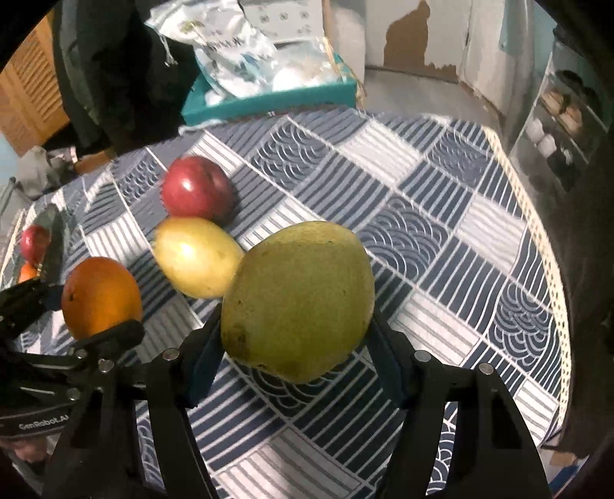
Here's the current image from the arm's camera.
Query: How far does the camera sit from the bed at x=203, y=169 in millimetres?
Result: no bed in view
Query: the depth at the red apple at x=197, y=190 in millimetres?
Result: 185 millimetres
